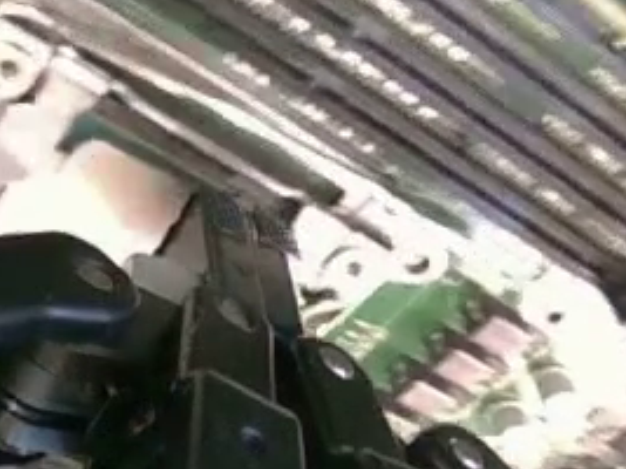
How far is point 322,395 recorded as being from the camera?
11.5 cm

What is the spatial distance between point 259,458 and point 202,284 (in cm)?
4.1

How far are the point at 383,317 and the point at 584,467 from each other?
68mm

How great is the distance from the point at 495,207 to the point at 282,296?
0.050 metres

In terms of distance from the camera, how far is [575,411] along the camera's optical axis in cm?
19.5

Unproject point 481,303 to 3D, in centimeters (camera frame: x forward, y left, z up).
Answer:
(18.6, -3.2, -1.4)

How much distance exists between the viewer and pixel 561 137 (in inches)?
6.43

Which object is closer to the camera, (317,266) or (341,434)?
(341,434)

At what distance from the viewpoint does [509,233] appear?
0.579 ft

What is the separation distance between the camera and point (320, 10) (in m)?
0.145

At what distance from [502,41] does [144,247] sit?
0.220ft

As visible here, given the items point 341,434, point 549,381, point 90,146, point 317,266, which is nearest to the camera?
point 341,434

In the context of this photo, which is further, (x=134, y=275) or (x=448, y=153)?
(x=448, y=153)

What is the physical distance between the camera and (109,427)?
0.106m

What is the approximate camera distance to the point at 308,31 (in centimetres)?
14.7

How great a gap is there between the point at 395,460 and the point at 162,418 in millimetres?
28

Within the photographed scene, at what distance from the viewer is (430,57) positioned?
5.97 inches

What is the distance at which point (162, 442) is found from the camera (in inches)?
3.58

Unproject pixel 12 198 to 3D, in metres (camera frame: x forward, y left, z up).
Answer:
(0.154, 0.051, 0.006)

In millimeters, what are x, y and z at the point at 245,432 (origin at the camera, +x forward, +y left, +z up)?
(91, 7, -20)

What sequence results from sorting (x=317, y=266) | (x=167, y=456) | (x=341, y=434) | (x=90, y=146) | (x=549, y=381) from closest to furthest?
(x=167, y=456)
(x=341, y=434)
(x=90, y=146)
(x=317, y=266)
(x=549, y=381)

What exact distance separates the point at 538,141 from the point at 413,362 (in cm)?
5.4
